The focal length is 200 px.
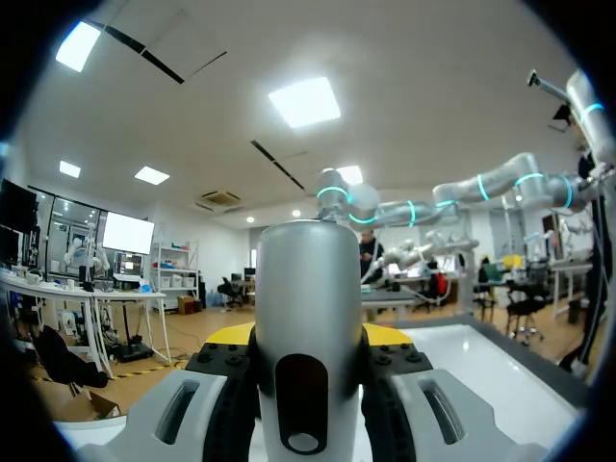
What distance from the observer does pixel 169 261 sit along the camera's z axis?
384.7 cm

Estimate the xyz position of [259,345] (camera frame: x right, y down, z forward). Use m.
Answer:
(-0.024, 0.047, 0.079)

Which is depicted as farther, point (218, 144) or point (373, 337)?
point (218, 144)

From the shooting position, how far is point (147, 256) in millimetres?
3508

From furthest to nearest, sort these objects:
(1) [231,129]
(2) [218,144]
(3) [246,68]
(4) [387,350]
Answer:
(2) [218,144] → (1) [231,129] → (3) [246,68] → (4) [387,350]

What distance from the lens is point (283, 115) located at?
6.046 ft

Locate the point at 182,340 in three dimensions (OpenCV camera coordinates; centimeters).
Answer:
(-177.3, 139.1, 209.9)

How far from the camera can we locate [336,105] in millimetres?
1725

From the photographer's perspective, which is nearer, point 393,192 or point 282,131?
point 282,131

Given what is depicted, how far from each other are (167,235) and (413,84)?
5267 millimetres

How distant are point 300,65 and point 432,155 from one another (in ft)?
7.760

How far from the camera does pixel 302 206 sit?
4.753 meters

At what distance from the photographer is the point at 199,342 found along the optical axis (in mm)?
2165

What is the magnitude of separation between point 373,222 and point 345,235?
2.141 ft

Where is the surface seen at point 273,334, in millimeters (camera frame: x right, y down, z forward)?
(-16, 40, 77)

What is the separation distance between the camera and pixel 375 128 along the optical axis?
86.00 inches

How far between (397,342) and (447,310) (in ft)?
14.546

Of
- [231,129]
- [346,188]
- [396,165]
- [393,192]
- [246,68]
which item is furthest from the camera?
[393,192]

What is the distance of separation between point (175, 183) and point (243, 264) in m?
3.295

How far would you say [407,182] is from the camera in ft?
11.651

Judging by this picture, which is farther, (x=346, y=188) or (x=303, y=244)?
(x=346, y=188)

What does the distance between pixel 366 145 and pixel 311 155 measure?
809 millimetres

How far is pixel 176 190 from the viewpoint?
11.229ft
